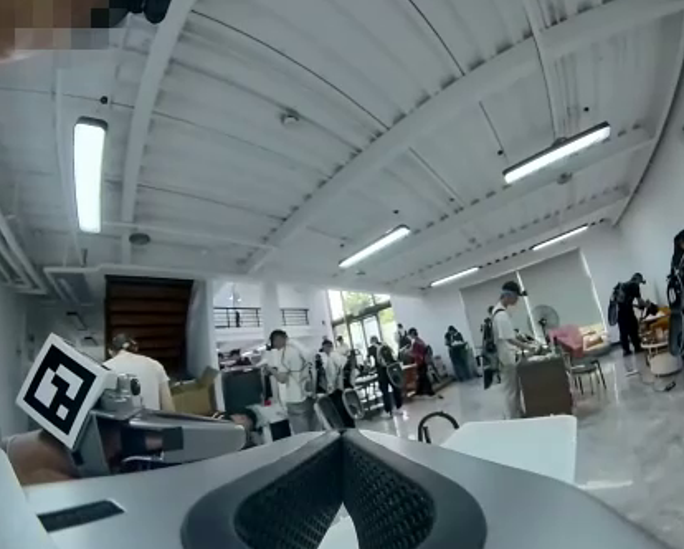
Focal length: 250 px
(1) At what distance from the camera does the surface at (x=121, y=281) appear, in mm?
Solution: 2881 millimetres.
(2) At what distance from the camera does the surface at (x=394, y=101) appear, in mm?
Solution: 1690 millimetres.
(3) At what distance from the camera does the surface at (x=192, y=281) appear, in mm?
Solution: 3429 millimetres.
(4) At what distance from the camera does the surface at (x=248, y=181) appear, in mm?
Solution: 2183 millimetres.
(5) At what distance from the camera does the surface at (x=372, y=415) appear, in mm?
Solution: 3960 millimetres.
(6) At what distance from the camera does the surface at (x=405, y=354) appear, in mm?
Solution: 4450 millimetres.
